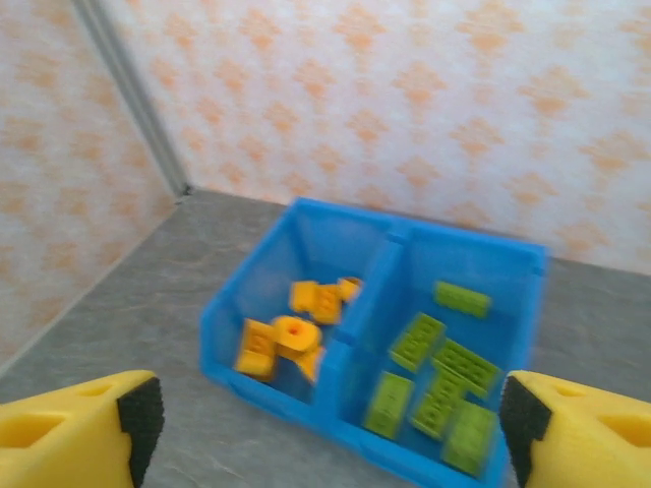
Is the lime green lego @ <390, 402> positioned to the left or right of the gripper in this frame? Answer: From what I can see, right.
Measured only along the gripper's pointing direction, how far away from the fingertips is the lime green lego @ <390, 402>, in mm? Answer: Around 228 millimeters forward.
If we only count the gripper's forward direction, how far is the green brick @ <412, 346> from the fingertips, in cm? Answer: 28 centimeters or so.
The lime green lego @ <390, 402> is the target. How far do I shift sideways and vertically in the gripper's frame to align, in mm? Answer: The gripper should go 62 millimeters right and 259 millimeters down.
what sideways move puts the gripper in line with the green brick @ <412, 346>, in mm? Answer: Best guess: 92 millimeters right.
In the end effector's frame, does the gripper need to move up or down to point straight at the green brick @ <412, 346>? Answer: In the gripper's own frame, the vertical direction toward the green brick @ <412, 346> is down.
